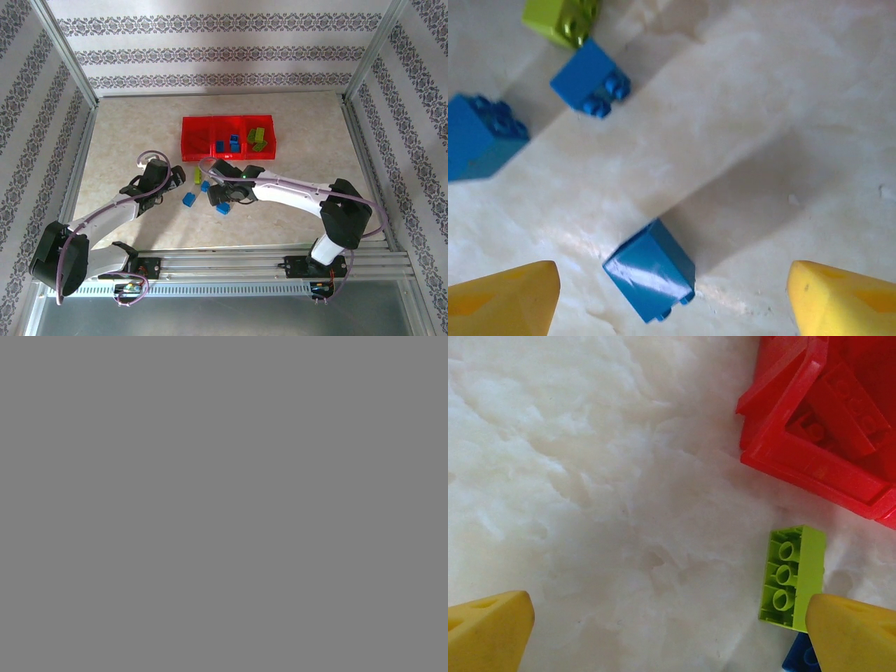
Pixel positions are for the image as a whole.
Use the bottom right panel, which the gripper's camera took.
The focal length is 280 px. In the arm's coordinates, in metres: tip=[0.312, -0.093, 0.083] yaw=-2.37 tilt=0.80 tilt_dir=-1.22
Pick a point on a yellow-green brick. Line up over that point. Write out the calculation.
Yellow-green brick: at (791, 575)
Where the gripper would land: (621, 594)
Error right in the image ≈ 0.102 m
Error up in the image ≈ 0.011 m
Image right, in the arm's axes = (cos(yaw), sin(yaw)) = (cos(-2.37), sin(-2.37)) = (-0.717, -0.697)
Image up, in the arm's axes = (-sin(yaw), cos(yaw)) = (0.697, -0.717)
Move = error right × image right + error up × image up = 0.102 × (-0.717, -0.697) + 0.011 × (0.697, -0.717) = (-0.065, -0.079) m
Goal = tip + move = (0.312, -0.093) + (-0.065, -0.079) = (0.247, -0.172) m
Distance to move = √((-0.065)² + (-0.079)²) = 0.102 m
Lined up before moving (within 0.02 m)? 0.102 ≥ 0.02, so no
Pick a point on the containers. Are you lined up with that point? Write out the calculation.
Containers: at (812, 465)
Where the gripper would land: (621, 594)
Error right in the image ≈ 0.109 m
Error up in the image ≈ 0.079 m
Image right, in the arm's axes = (cos(yaw), sin(yaw)) = (cos(-2.37), sin(-2.37)) = (-0.717, -0.697)
Image up, in the arm's axes = (-sin(yaw), cos(yaw)) = (0.697, -0.717)
Move = error right × image right + error up × image up = 0.109 × (-0.717, -0.697) + 0.079 × (0.697, -0.717) = (-0.023, -0.133) m
Goal = tip + move = (0.312, -0.093) + (-0.023, -0.133) = (0.289, -0.226) m
Distance to move = √((-0.023)² + (-0.133)²) = 0.135 m
Lined up (within 0.02 m)? 0.135 ≥ 0.02, so no
